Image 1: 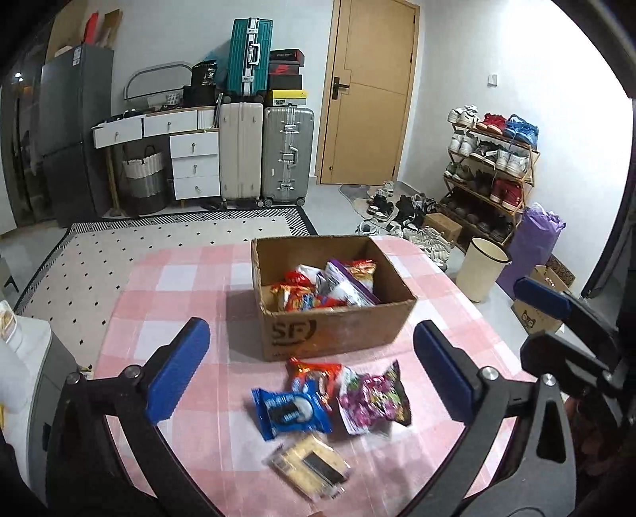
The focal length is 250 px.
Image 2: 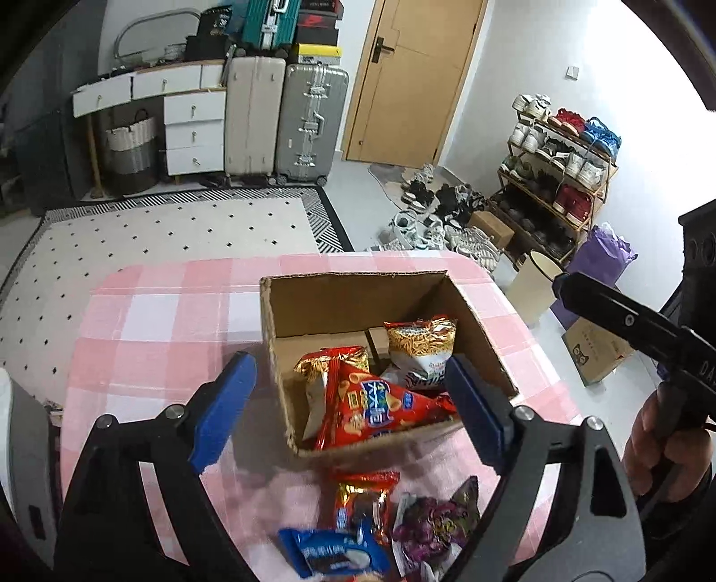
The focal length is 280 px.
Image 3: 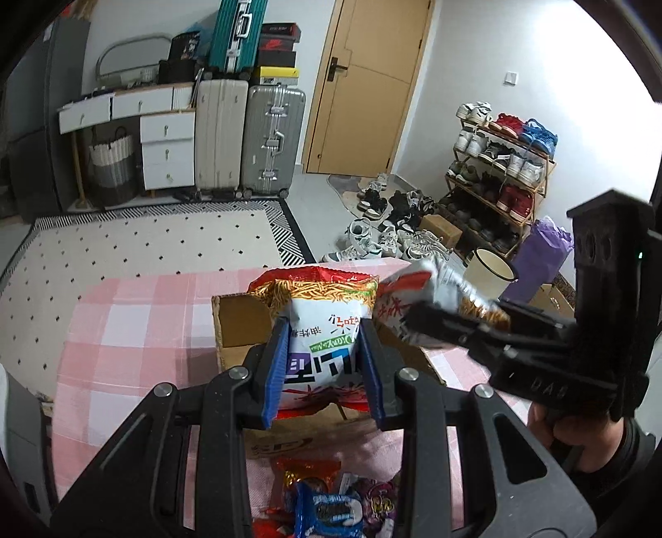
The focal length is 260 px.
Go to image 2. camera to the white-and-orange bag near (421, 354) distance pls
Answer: 0.3 meters
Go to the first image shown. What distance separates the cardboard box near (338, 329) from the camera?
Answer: 0.3 meters
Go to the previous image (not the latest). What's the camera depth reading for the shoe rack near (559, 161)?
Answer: 1.2 meters
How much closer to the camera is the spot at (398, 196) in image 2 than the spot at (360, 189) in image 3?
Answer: 0.4 meters
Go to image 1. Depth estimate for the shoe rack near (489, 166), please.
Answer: 1.4 meters
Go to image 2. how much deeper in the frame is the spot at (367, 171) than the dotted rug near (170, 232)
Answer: 1.1 meters
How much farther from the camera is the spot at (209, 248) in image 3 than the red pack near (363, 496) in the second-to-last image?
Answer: 1.2 meters
